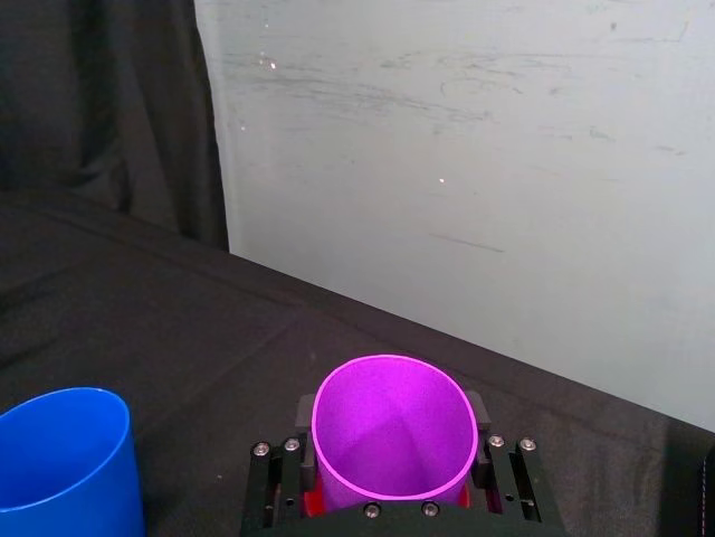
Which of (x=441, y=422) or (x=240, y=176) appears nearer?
(x=441, y=422)

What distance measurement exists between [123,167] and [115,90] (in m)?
0.129

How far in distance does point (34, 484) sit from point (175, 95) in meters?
0.713

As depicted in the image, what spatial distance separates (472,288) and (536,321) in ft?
0.354

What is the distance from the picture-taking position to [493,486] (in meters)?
0.147

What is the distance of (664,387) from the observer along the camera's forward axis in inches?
23.53

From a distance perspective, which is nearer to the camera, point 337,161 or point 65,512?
point 65,512

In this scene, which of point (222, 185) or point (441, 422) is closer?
point (441, 422)

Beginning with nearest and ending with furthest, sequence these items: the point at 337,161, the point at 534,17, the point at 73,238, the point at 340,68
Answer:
the point at 534,17
the point at 73,238
the point at 340,68
the point at 337,161

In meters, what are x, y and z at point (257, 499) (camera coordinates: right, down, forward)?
(-0.033, 0.071, 0.139)

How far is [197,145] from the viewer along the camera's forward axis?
80.8 cm

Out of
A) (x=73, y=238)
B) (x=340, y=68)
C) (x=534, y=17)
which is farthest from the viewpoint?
(x=340, y=68)

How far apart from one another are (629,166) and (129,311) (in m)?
0.571

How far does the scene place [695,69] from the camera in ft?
1.488

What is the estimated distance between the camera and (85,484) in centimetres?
17.0

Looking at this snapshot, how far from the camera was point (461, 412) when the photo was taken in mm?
166

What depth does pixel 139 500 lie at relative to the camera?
21.5 centimetres

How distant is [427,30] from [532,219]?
28.9 centimetres

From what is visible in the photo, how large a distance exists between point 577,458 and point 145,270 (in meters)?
0.444

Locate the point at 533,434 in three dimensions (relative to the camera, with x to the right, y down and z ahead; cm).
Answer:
(11.7, 10.9, 29.9)

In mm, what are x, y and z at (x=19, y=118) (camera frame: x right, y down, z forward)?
(-515, -237, 657)

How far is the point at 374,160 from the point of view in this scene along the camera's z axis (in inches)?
27.44

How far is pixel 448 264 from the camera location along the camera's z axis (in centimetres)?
70.1
